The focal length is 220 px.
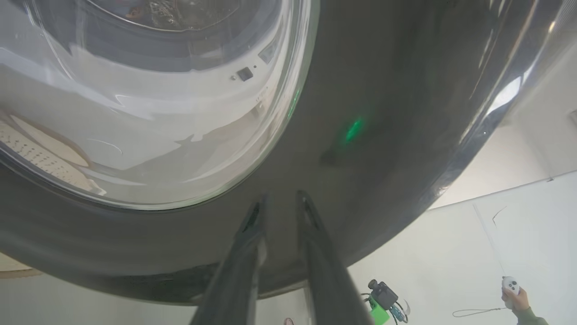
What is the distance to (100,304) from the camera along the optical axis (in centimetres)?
44.1

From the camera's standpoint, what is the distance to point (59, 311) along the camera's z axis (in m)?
0.372
